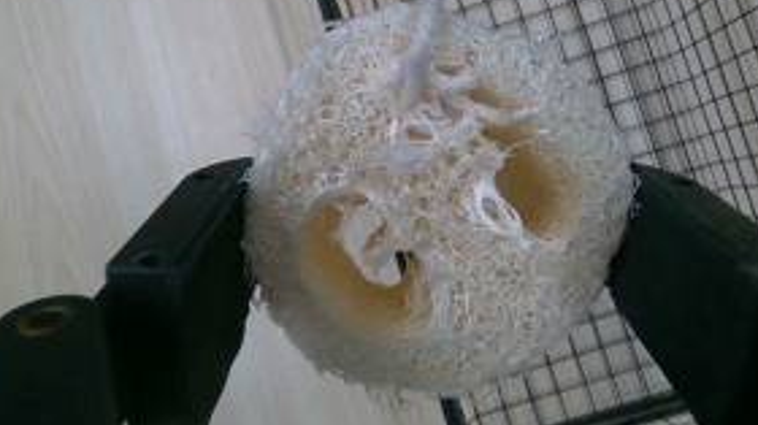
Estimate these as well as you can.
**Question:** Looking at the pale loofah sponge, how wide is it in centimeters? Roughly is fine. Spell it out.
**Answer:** five centimetres

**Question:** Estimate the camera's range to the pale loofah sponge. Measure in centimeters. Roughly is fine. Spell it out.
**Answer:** eight centimetres

